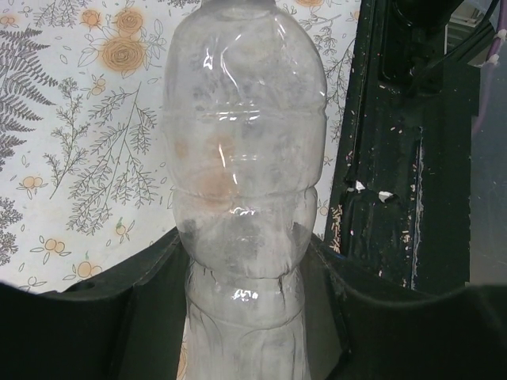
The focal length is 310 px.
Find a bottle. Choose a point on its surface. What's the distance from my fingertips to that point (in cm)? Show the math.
Where the fingertips would meet: pixel (244, 230), depth ≈ 14.9 cm
Bottle: pixel (245, 94), depth ≈ 9.0 cm
Ahead = object depth - fingertip depth = 9.0 - 14.9 = -5.9 cm
Right of the fingertips ≈ 0.1 cm
Down from the fingertips ≈ -4.6 cm
Straight-line distance = sqrt(ahead^2 + right^2 + down^2) = sqrt((-5.9)^2 + 0.1^2 + (-4.6)^2) = 7.5 cm
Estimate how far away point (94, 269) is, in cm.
26.0
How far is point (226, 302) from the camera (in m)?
0.10
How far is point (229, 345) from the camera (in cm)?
10.7
